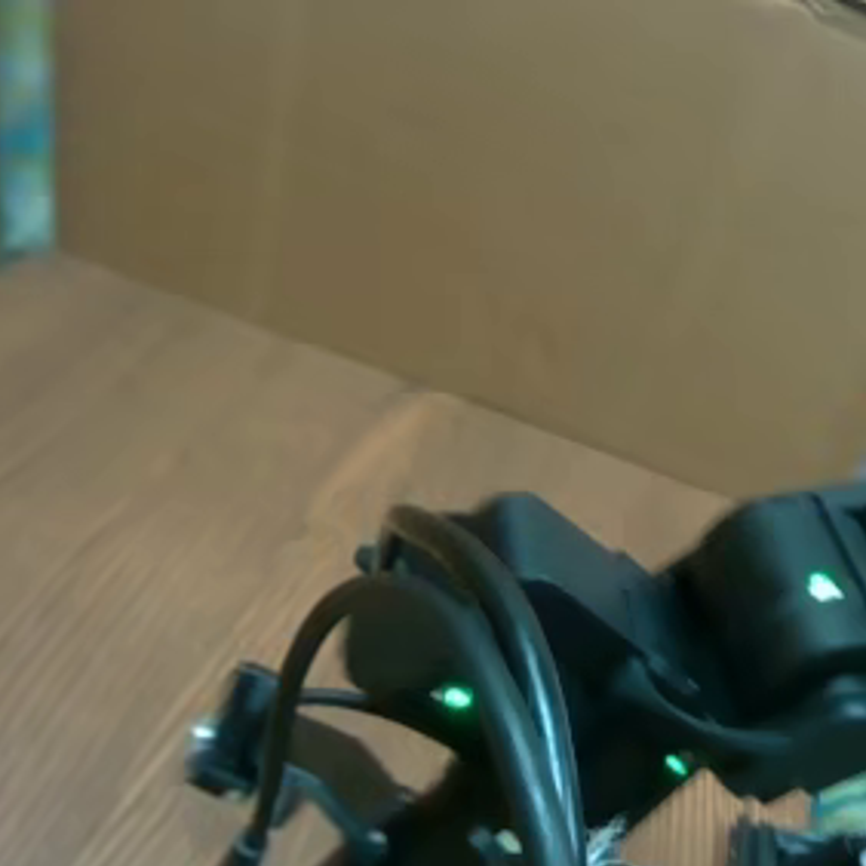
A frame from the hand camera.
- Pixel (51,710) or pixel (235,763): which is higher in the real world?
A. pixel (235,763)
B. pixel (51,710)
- A
